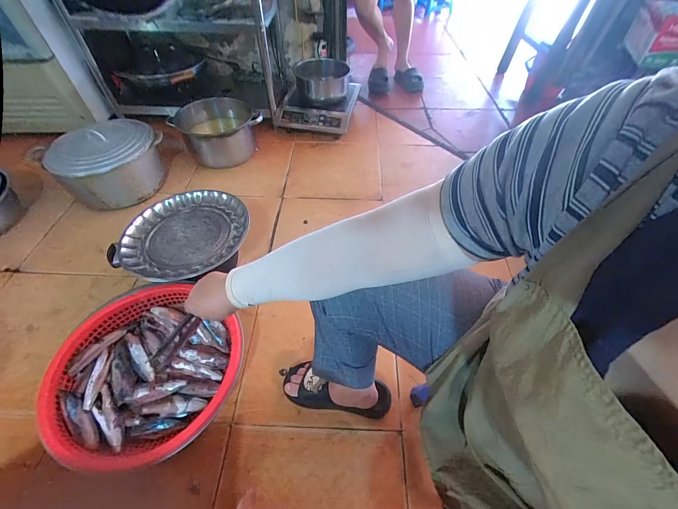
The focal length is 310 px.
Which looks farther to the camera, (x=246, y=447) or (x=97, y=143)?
(x=97, y=143)

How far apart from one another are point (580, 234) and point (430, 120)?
5.391 feet

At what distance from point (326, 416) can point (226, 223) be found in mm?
579

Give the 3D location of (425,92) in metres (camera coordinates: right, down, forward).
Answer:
(0.525, -0.986, 1.865)

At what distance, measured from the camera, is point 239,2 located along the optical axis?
4.599ft

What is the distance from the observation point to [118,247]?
0.827 m

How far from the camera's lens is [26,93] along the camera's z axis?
1.402 meters

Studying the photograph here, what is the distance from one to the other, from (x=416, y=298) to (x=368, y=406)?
0.386 m

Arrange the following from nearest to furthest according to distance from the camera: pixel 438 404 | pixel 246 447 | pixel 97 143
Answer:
1. pixel 438 404
2. pixel 246 447
3. pixel 97 143

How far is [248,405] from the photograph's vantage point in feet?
2.446

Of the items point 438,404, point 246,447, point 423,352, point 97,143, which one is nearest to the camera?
point 438,404

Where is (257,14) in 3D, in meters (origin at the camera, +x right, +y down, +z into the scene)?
(-0.362, -1.061, 1.355)

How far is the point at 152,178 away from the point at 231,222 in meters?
0.587

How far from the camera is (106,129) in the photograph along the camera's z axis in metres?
1.206

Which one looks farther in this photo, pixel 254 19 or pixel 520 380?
pixel 254 19

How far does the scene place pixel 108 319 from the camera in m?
0.767

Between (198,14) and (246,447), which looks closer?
(246,447)

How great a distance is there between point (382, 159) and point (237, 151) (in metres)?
0.658

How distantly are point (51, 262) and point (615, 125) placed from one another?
1.451 m

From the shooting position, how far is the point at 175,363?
74.2 cm

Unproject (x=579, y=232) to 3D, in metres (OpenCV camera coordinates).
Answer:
(0.148, -0.013, 0.188)

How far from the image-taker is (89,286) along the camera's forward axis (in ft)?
3.246

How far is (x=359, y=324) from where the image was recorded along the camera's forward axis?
1.509 feet
